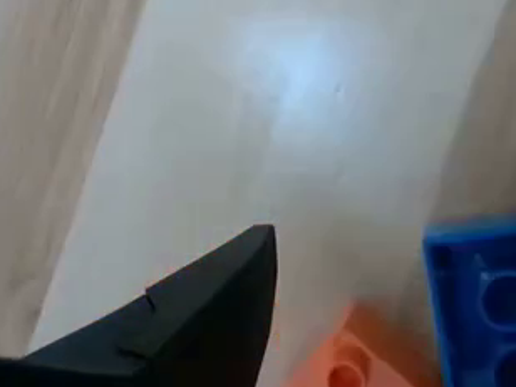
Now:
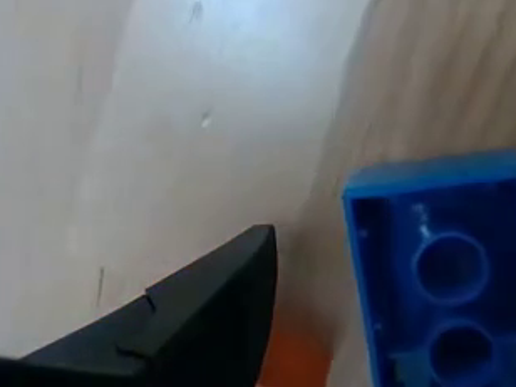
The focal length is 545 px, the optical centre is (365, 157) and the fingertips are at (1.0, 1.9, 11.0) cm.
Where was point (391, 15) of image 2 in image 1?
[487, 99]
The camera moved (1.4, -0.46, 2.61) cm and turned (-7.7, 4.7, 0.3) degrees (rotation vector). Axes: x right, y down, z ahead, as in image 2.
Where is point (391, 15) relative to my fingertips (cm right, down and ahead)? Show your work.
Same point in image 1: (487, 99)
Lens distortion: small
Corrected for the turn = (487, 99) rotated by (7.7, -4.7, -0.3) degrees = (443, 24)
Disparity in x = 443 - 391 = 52 px
Pixels from centre = 443 - 365 = 78 px
Depth = (focal length × move right - pixels from centre × move ahead) / disparity = (545 × 1.4 - 78 × 2.61) / 52 = (763 - 203.58) / 52 = 559.42 / 52 = 10.8 cm
Right of the camera = (x - centre x) × depth / focal length = (391 - 365) × 10.8 / 545 = 0.5 cm
Down from the camera = (y - centre y) × depth / focal length = (15 - 157) × 10.8 / 545 = -2.8 cm
From the fingertips = (right, down, depth) - fingertips = (0.5, -2.8, 10.8) - (1.0, 1.9, 11.0) = (-0.5, -4.7, -0.2) cm
Between the fingers? no
